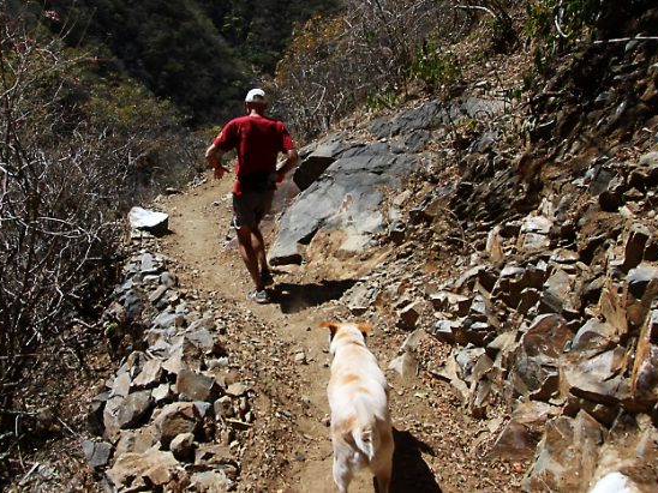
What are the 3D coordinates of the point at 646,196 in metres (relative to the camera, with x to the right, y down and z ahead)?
(1.82, -0.29, 3.41)

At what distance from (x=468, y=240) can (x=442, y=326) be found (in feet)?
3.03

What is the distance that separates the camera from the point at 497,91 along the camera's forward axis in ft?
20.6

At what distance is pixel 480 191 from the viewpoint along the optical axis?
195 inches

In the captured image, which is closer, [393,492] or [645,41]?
[393,492]

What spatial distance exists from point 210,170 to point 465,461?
995 cm

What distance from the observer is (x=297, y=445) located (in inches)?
142

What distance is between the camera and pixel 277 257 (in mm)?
6471

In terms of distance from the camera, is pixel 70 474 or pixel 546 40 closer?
pixel 70 474

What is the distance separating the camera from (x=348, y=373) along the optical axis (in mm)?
3089

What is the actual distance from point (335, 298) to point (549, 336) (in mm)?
2373

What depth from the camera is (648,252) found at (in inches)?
118

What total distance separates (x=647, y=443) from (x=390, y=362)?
2.01 metres

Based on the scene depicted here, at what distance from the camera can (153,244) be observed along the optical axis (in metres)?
7.58

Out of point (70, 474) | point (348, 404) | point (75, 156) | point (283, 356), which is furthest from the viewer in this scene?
point (75, 156)

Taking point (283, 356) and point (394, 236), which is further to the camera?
point (394, 236)

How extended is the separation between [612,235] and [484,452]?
1.45m

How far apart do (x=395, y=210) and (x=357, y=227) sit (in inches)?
19.3

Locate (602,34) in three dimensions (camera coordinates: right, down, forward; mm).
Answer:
(2129, -1662, 4622)

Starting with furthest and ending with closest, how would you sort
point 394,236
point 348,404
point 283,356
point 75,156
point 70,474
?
point 75,156, point 394,236, point 283,356, point 70,474, point 348,404

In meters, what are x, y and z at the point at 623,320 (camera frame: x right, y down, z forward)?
(1.45, 0.37, 2.92)

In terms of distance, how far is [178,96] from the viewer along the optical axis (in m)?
25.1

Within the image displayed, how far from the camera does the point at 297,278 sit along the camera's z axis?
602cm
